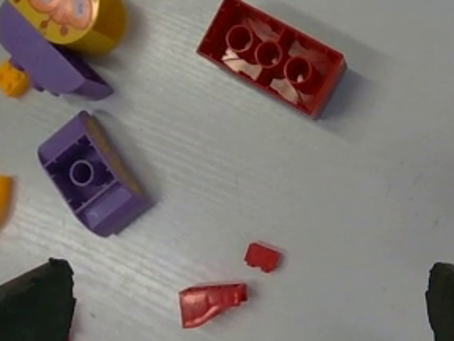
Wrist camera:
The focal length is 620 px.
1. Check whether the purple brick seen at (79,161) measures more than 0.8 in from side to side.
yes
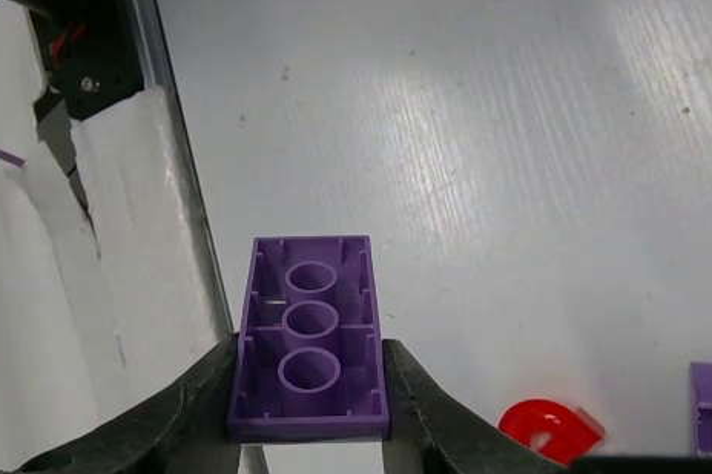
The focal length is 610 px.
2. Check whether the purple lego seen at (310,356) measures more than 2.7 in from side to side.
no
